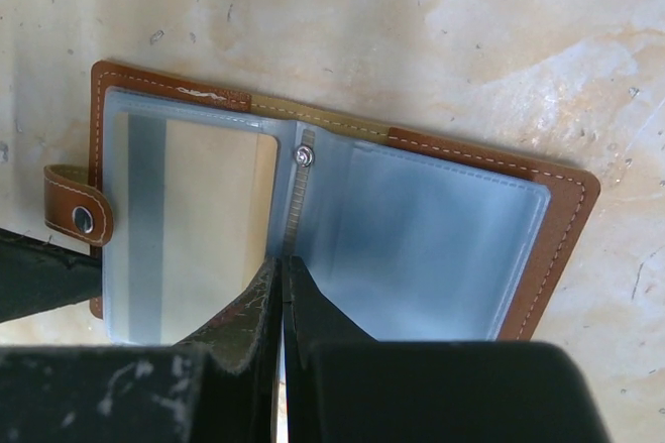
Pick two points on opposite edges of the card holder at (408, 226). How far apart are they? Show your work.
Physical size ≈ 13.5 cm
Edges: (114, 215), (515, 285)
Size in the image = √((515 − 114)² + (285 − 215)²) = 407 px
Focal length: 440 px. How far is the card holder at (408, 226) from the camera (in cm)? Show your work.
Distance from the camera = focal length × physical size / size in the image = 440 × 13.5 / 407 = 14.6 cm
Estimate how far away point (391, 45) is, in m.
0.125
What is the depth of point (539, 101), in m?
0.119
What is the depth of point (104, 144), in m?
0.148
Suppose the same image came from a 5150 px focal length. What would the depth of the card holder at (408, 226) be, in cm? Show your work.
Distance from the camera = focal length × physical size / size in the image = 5150 × 13.5 / 407 = 170.8 cm
